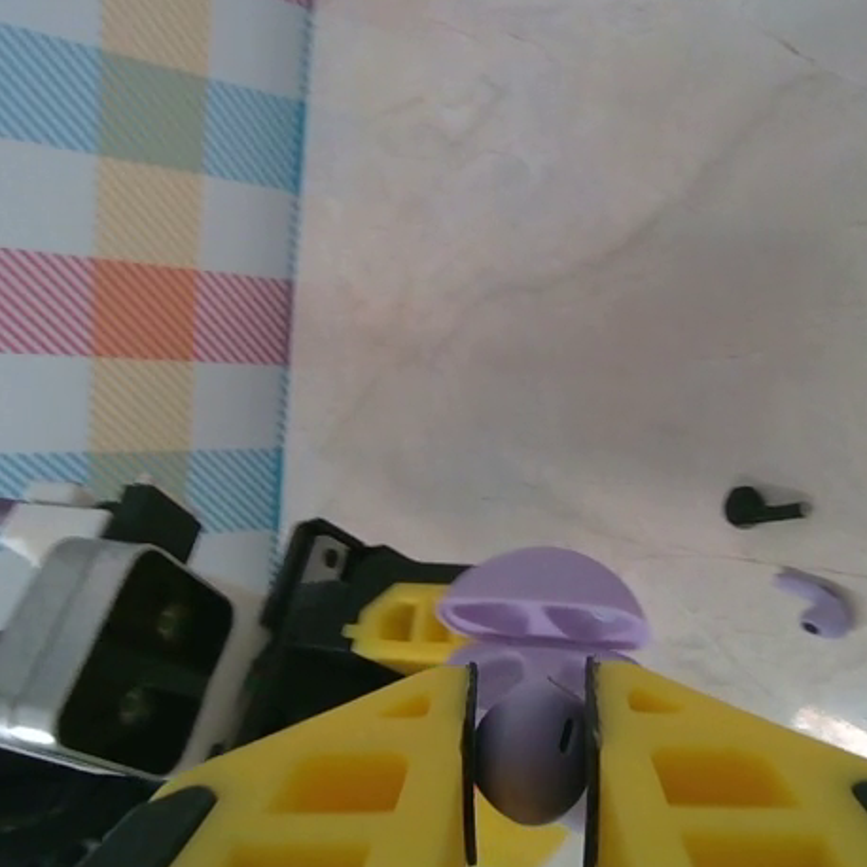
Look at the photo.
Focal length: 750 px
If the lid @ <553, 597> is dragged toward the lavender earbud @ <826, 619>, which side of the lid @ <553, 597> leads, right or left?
right
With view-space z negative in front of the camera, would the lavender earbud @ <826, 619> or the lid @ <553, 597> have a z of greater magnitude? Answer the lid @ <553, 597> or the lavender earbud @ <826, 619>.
the lavender earbud
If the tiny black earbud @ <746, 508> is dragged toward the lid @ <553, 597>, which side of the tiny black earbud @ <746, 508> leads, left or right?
left
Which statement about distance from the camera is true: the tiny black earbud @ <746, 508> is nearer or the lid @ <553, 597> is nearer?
the lid is nearer
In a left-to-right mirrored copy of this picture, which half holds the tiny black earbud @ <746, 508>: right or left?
left
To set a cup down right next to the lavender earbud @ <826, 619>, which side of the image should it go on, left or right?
right
